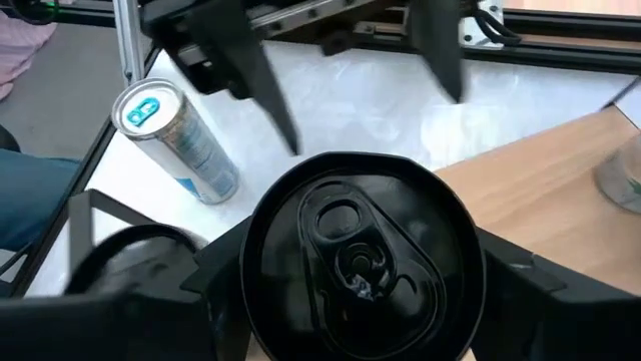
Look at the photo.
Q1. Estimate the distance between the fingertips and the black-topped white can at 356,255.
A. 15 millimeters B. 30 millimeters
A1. B

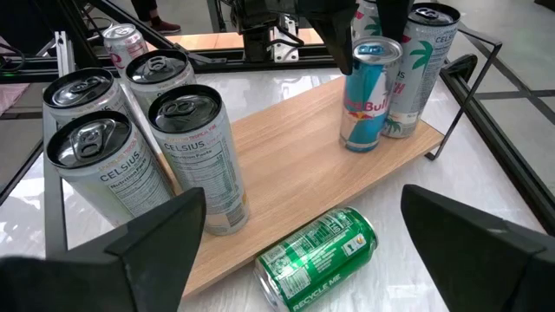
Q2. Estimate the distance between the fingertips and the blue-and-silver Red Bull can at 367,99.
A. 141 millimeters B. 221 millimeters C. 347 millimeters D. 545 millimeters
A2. B

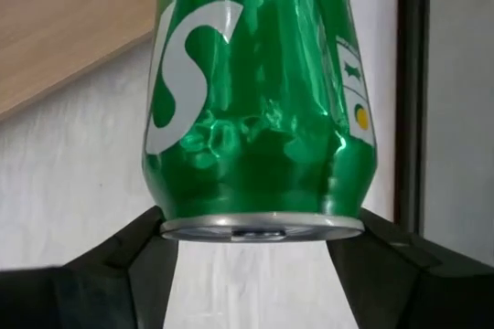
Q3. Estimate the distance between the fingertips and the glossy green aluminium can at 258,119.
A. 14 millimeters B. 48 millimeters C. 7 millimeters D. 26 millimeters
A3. B

